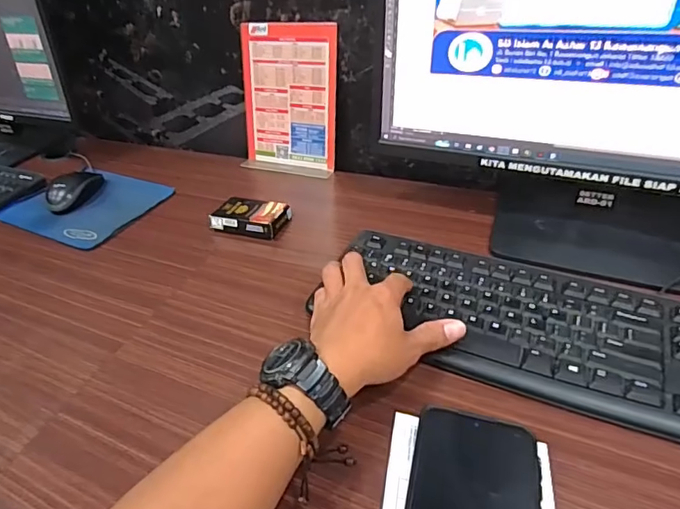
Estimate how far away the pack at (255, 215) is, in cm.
64.1
